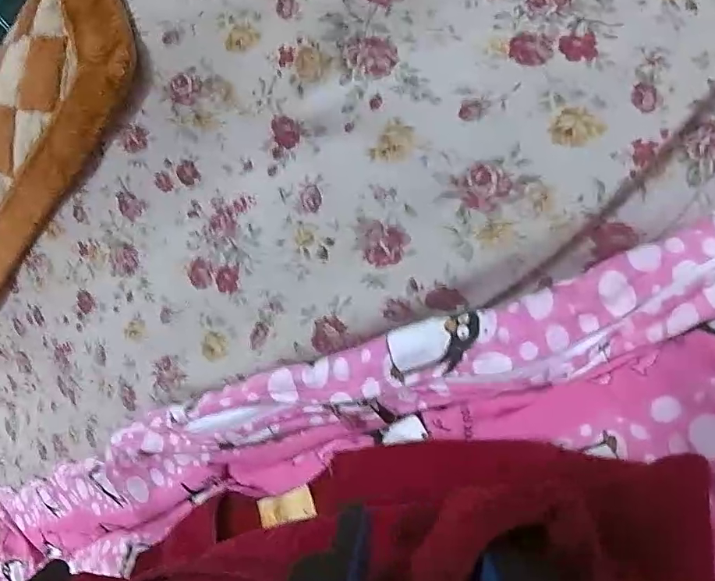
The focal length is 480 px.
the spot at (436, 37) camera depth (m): 0.254
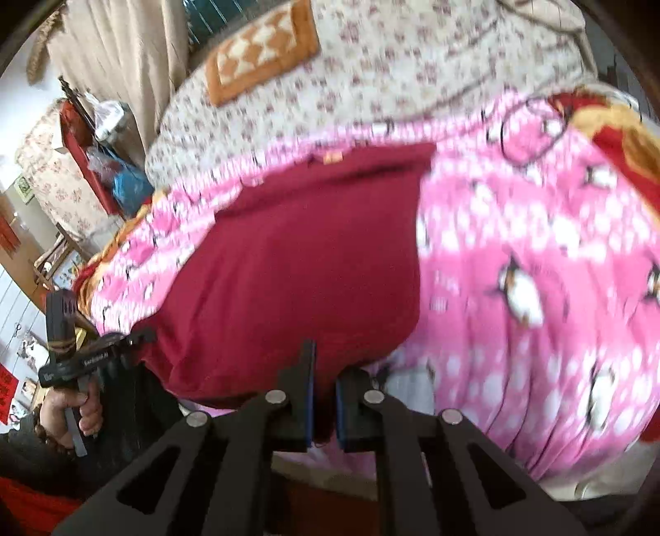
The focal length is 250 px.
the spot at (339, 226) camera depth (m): 0.265
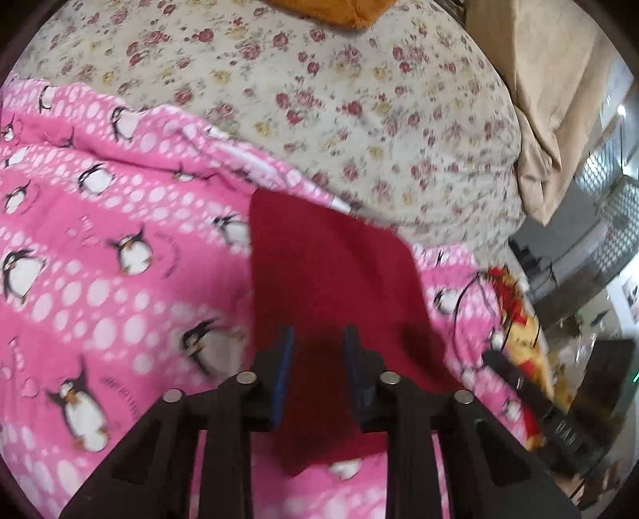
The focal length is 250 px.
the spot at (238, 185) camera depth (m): 0.277
